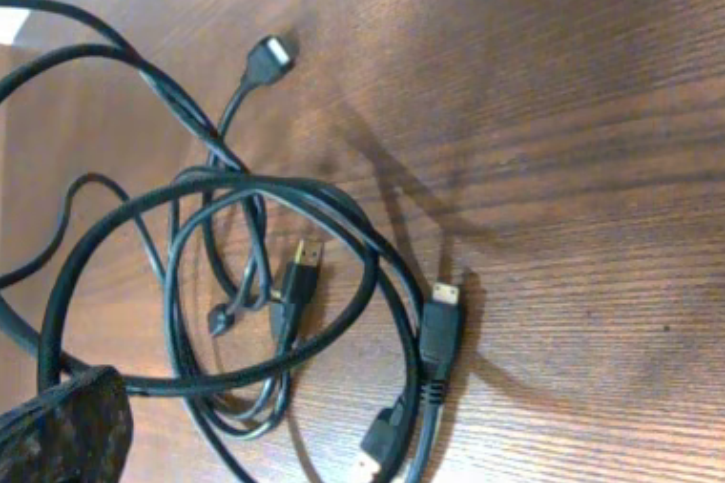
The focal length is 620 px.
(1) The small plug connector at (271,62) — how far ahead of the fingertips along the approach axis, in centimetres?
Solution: Approx. 26.0 cm.
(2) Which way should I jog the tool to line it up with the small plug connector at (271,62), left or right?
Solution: Left.
